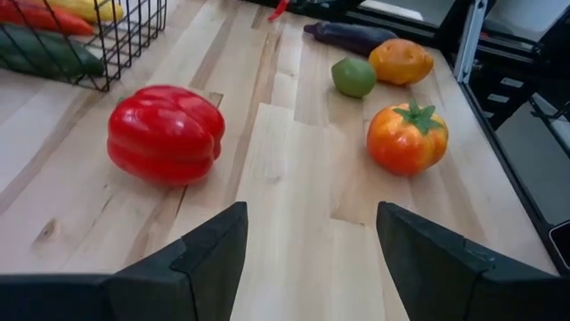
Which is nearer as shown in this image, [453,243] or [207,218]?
[453,243]

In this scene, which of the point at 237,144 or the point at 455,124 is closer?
the point at 237,144

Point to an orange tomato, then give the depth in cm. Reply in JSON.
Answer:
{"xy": [407, 137], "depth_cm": 27.9}

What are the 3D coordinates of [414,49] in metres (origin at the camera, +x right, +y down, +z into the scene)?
(0.184, -0.165, 0.414)

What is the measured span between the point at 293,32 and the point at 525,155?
2.16 meters

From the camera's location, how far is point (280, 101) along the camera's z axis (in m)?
0.36

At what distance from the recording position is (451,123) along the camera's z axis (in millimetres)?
408

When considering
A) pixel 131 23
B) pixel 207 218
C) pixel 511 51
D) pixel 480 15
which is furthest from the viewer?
pixel 511 51

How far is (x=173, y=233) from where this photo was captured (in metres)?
0.23

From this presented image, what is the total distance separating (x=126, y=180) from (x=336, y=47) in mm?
385

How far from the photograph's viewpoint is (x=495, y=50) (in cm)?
57.1

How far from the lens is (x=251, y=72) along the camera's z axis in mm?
389

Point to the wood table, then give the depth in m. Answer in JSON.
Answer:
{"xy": [294, 179], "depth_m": 0.287}

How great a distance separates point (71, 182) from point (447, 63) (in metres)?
0.60

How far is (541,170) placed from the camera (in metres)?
1.86

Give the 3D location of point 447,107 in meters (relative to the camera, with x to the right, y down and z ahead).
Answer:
(0.243, -0.085, 0.435)

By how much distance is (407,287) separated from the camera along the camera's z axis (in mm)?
84

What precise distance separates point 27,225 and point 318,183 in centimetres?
23.7

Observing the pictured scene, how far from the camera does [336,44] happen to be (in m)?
0.48

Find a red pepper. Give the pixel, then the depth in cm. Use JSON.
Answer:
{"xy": [166, 134], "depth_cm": 20.7}
